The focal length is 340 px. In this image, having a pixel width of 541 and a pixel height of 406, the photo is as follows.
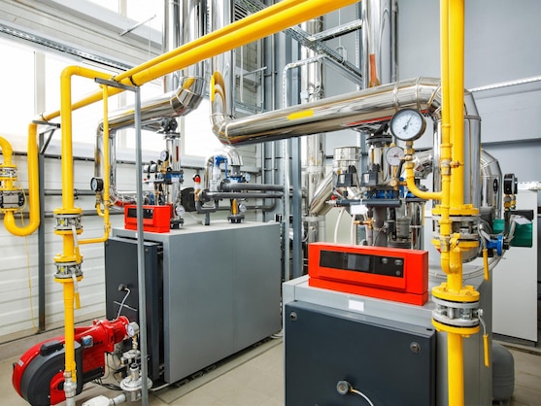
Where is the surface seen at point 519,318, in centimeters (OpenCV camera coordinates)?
(192, 89, 264)

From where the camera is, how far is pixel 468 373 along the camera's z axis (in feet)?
3.51

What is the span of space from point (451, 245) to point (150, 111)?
6.99ft

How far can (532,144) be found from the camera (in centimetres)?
318

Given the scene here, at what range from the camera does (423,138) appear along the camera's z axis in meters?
3.74

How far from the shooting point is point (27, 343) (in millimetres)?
2564

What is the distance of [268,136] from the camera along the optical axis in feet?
6.92

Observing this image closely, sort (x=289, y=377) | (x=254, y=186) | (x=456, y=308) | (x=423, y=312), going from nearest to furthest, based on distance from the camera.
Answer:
(x=456, y=308), (x=423, y=312), (x=289, y=377), (x=254, y=186)

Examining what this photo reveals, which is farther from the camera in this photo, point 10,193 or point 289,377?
point 10,193

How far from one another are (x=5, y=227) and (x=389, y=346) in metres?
2.84

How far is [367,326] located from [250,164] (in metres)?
4.21

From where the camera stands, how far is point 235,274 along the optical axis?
2.42 m

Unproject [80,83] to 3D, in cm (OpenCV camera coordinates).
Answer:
(-187, -118, 326)

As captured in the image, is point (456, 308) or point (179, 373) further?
point (179, 373)

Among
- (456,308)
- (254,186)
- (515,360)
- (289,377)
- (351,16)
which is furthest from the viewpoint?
(351,16)

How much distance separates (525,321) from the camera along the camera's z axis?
261 cm

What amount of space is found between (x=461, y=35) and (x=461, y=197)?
0.41 meters

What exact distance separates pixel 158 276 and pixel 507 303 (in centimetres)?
265

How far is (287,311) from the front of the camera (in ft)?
4.04

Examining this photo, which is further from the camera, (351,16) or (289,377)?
(351,16)

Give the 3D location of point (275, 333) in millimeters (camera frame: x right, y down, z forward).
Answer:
(39, 1101, 2834)

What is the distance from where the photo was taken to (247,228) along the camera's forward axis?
8.27 ft

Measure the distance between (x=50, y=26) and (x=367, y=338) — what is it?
354cm
